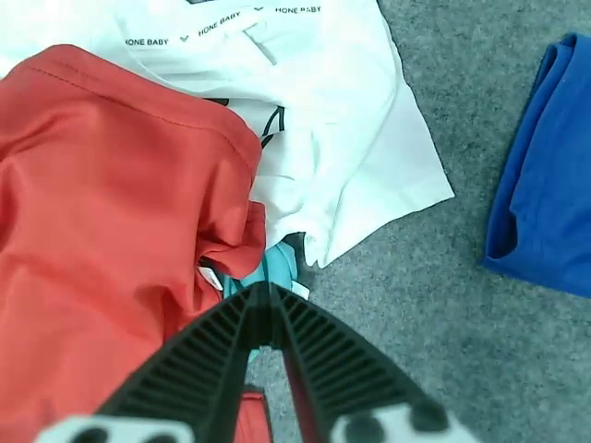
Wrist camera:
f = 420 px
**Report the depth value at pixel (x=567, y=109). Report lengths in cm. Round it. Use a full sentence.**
The depth of pixel (x=567, y=109) is 25 cm.

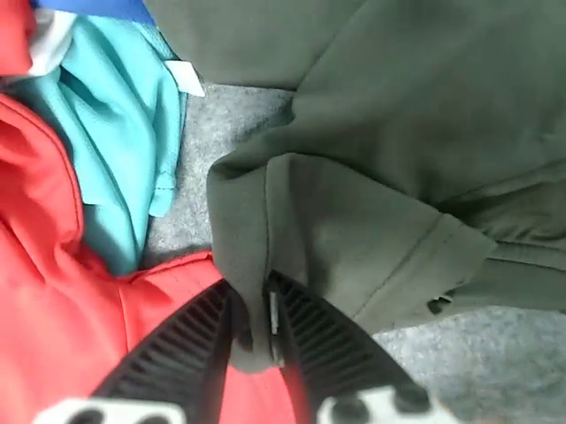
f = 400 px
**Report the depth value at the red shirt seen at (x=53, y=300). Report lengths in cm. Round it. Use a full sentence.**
The depth of the red shirt seen at (x=53, y=300) is 16 cm.

